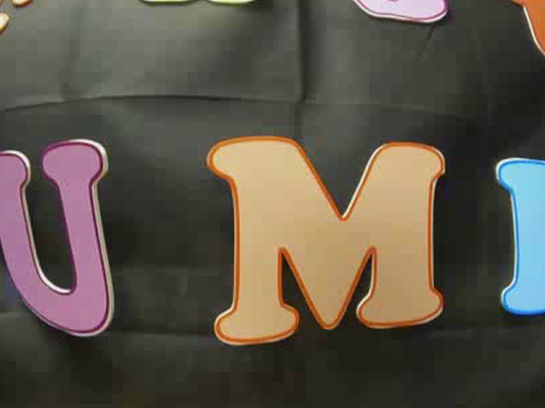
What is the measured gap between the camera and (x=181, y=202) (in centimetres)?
60.3

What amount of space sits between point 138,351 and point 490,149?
0.69 m

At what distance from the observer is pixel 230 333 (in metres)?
0.57

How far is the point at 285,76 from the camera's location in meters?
0.67

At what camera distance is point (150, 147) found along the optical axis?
620mm

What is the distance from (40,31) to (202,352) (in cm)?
71.3

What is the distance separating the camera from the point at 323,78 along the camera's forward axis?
2.195 feet

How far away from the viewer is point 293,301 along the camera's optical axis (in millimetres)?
594

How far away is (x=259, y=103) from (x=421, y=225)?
323mm

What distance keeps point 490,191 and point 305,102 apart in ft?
1.14

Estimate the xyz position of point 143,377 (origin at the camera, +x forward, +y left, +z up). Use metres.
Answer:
(0.555, 0.188, -0.284)

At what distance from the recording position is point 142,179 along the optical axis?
60.7cm

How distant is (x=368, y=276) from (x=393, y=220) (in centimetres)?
10.1

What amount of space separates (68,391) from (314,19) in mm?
812

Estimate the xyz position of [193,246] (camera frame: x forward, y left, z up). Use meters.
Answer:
(0.591, 0.111, -0.067)

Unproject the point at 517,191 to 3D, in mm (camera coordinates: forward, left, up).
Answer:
(669, -429, 43)

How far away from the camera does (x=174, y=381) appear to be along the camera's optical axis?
1.831 ft

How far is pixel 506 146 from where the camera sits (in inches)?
26.99
